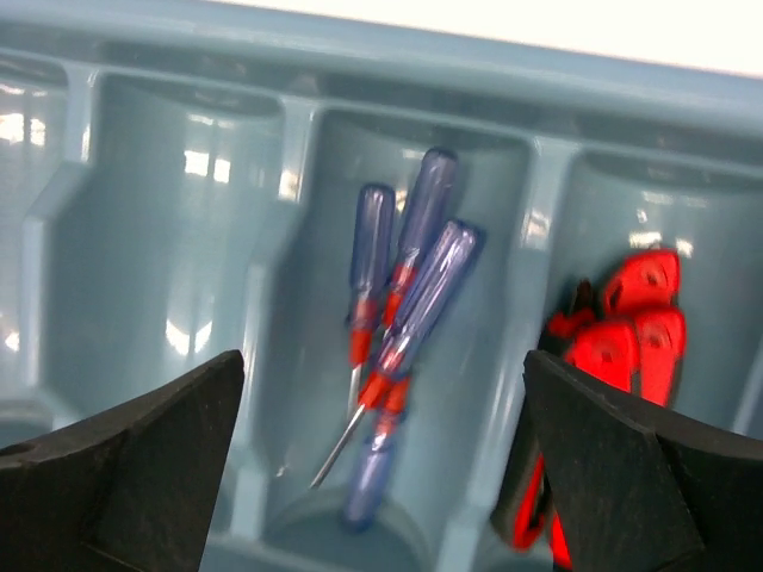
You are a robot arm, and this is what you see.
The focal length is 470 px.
[request] To approach the pliers @ (620, 346) from its side facing away from the gripper, should you come in from the left or right, in the camera's view?
[reply] Right
[request] After a horizontal flip of the picture, would the blue screwdrivers @ (411, 299) sit further to the left or right than the pliers @ (620, 346)?
[reply] Right
